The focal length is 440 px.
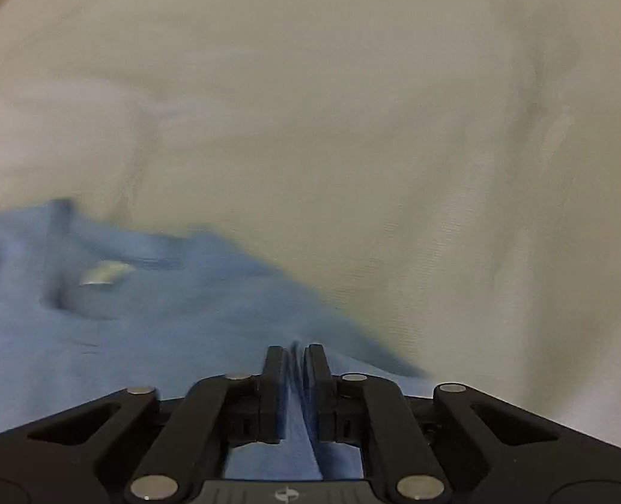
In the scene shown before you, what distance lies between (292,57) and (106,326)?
0.267 meters

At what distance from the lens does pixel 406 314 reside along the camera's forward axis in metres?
0.233

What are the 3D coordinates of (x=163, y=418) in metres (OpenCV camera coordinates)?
(-0.028, 0.032, 0.079)

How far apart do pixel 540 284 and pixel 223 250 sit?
19.1cm

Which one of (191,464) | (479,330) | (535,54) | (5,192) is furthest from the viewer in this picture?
(5,192)

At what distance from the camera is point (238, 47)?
0.404 metres

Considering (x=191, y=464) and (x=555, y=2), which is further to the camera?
(x=555, y=2)

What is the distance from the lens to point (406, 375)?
0.709ft

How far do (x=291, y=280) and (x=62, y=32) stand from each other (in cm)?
65.6

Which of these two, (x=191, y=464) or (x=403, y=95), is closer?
(x=191, y=464)

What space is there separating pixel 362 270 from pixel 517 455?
0.194 m

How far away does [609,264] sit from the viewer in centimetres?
20.3

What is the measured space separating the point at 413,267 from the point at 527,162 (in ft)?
0.310

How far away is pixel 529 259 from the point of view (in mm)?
215

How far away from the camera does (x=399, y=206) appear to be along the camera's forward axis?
0.868ft

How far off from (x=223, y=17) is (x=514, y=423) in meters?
0.493

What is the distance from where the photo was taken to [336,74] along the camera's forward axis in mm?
338

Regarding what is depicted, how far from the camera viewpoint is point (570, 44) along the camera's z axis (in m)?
0.268

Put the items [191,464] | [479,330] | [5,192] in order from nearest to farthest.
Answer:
1. [191,464]
2. [479,330]
3. [5,192]

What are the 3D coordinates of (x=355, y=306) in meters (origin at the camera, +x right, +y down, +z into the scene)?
(0.024, 0.030, 0.244)

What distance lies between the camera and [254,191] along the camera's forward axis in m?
0.307

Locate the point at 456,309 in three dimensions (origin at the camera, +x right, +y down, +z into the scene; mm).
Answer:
(75, 29, 223)

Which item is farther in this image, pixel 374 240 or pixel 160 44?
pixel 160 44
